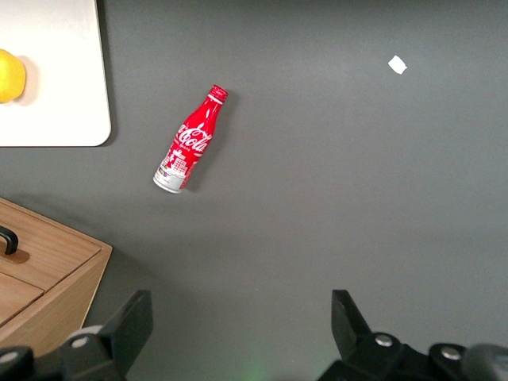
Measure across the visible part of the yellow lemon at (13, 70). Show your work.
Real span ≈ 6.7 cm
Edge pixels: (13, 55), (13, 99)
Apparent span = 99 - 55 = 44 px
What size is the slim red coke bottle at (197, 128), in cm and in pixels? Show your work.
Real span ≈ 18.4 cm
Edge pixels: (165, 189), (220, 88)
Apparent span = sqrt((220 - 165)^2 + (189 - 88)^2) = 115 px
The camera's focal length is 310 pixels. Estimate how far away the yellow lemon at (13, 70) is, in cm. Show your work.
Depth = focal length * real span / apparent span = 310 * 6.7 / 44 = 47.2 cm
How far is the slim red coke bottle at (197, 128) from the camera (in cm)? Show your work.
Depth = focal length * real span / apparent span = 310 * 18.4 / 115 = 49.6 cm
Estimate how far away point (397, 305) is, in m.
0.599
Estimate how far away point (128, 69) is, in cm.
50.4
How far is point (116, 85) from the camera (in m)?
0.510
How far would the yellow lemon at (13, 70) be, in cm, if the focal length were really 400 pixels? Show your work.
Depth = focal length * real span / apparent span = 400 * 6.7 / 44 = 60.9 cm
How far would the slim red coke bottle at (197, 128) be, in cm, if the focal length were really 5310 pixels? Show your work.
Depth = focal length * real span / apparent span = 5310 * 18.4 / 115 = 849.6 cm
